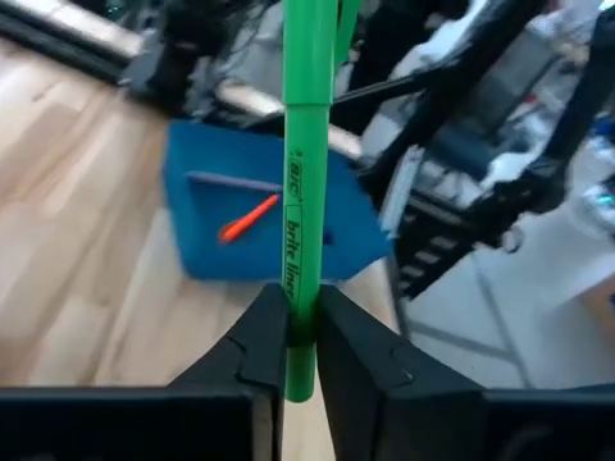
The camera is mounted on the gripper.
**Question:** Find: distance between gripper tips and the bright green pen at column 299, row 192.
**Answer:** 1.3 inches

